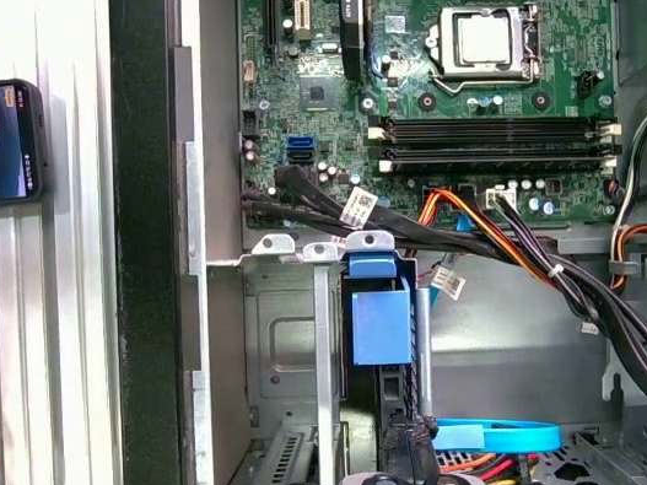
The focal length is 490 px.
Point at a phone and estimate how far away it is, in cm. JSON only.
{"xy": [14, 101], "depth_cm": 30.8}
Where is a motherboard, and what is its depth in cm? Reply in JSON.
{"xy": [400, 79], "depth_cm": 31.4}
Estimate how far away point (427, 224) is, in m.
0.28
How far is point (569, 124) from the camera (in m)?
0.31
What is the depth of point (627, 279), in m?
0.30
